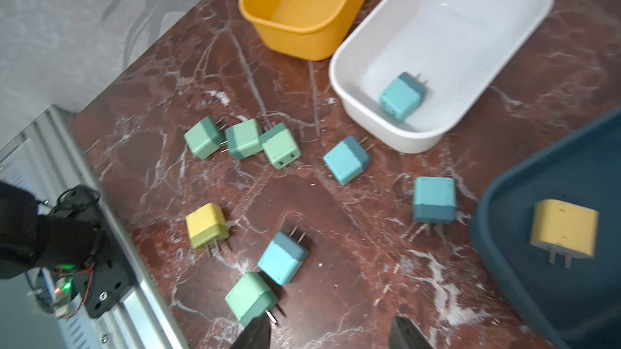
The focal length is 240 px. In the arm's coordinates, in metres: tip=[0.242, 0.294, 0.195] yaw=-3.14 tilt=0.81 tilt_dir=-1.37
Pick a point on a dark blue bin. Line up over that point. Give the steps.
Dark blue bin: at (598, 307)
Spot straight below the gripper: (362, 295)
Offset right in the image ≈ 0.224 m
Offset up in the image ≈ -0.004 m
Image right, in the arm's axes = (cos(yaw), sin(yaw)) = (cos(-3.14), sin(-3.14)) = (-1.000, -0.002)
Image up, in the arm's axes = (-sin(yaw), cos(yaw)) = (0.002, -1.000)
Move = offset right * image right + offset up * image up = 0.224 * (-1.000, -0.002) + (-0.004) * (0.002, -1.000) = (-0.224, 0.004) m
Goal = tip + move = (0.242, 0.294) + (-0.224, 0.004) = (0.018, 0.298) m
Distance to move = sqrt((-0.224)^2 + 0.004^2) = 0.224 m
Already lined up (within 0.02 m)? 0.224 >= 0.02, so no
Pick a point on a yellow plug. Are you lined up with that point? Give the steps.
Yellow plug: at (563, 223)
Spot straight below the gripper: (362, 295)
Offset right in the image ≈ 0.196 m
Offset up in the image ≈ 0.066 m
Image right, in the arm's axes = (cos(yaw), sin(yaw)) = (cos(-3.14), sin(-3.14)) = (-1.000, -0.002)
Image up, in the arm's axes = (-sin(yaw), cos(yaw)) = (0.002, -1.000)
Move = offset right * image right + offset up * image up = 0.196 * (-1.000, -0.002) + 0.066 * (0.002, -1.000) = (-0.196, -0.066) m
Goal = tip + move = (0.242, 0.294) + (-0.196, -0.066) = (0.046, 0.228) m
Distance to move = sqrt((-0.196)^2 + (-0.066)^2) = 0.207 m
Lined up (within 0.02 m)? 0.207 >= 0.02, so no
